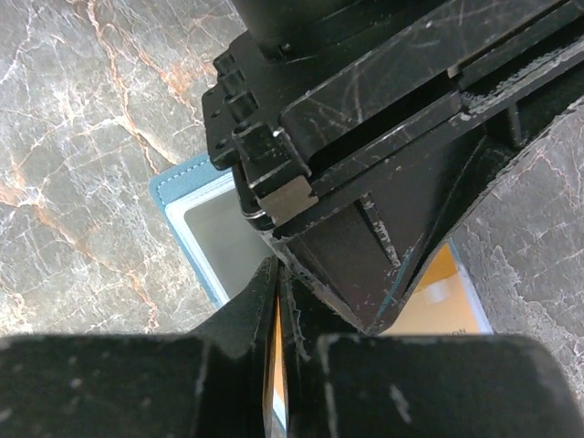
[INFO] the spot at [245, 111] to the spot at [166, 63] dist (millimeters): 89
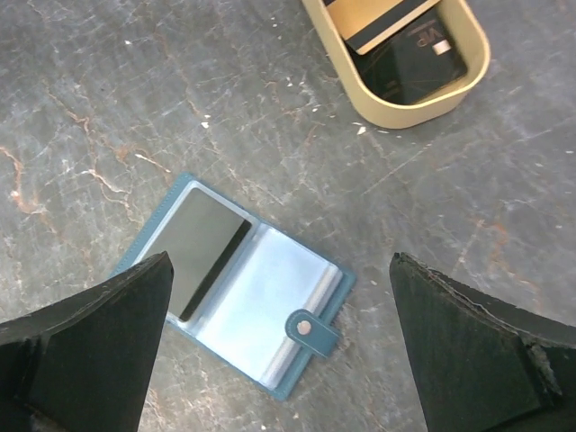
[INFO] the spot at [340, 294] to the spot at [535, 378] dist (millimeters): 222
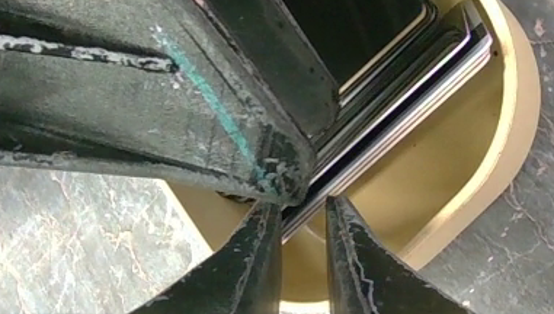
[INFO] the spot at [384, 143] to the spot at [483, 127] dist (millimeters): 43
